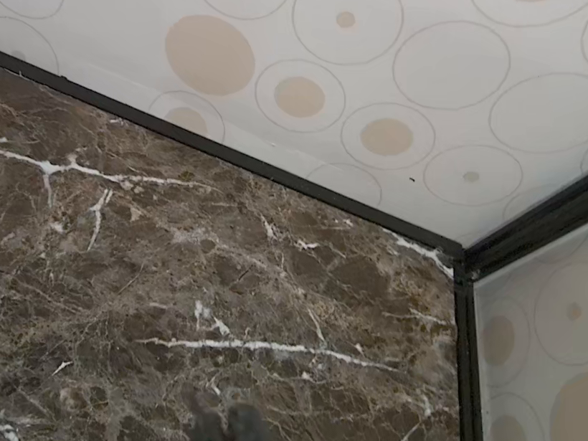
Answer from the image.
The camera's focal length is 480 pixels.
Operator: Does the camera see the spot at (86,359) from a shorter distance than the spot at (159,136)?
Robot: yes
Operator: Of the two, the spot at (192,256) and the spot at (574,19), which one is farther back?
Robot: the spot at (192,256)
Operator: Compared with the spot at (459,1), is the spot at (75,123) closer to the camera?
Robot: no
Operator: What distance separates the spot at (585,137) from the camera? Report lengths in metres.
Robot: about 0.525 m
